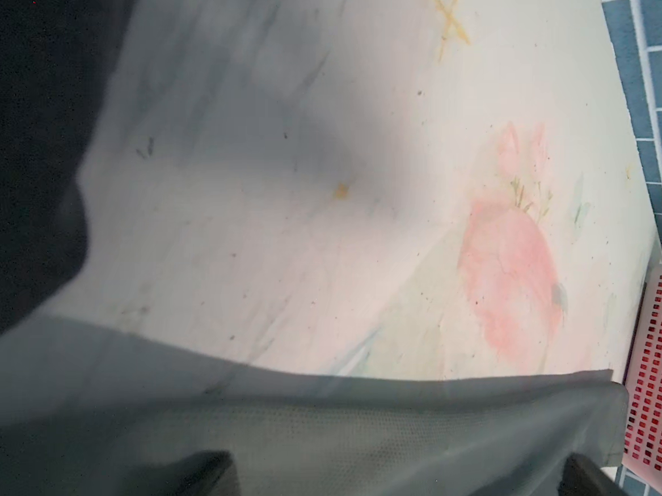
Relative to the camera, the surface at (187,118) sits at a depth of 3 inches.
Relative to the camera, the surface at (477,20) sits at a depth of 6 inches.
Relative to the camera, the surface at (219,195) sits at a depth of 4 inches.
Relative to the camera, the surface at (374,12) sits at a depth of 4 inches.
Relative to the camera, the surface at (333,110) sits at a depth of 4 inches.
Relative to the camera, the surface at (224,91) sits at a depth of 4 inches.
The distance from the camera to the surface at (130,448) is 4 inches.
